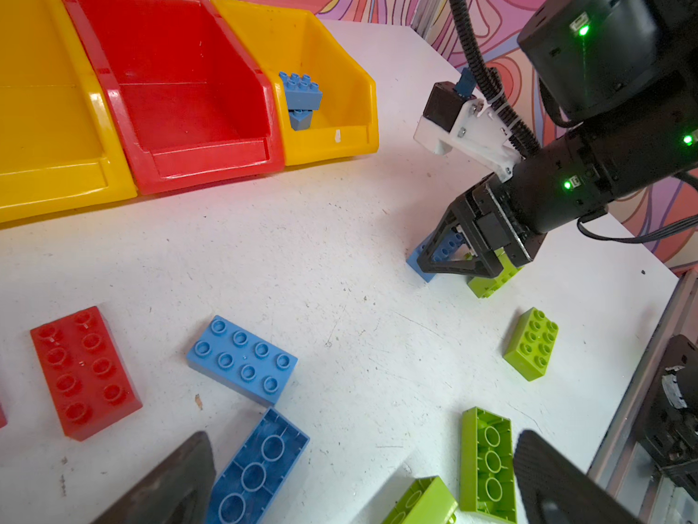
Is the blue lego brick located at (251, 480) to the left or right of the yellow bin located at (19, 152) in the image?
Right
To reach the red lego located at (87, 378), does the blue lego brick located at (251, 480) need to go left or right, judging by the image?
Left
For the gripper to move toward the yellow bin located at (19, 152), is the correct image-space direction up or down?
Up
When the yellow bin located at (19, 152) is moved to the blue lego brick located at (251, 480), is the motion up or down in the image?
Down
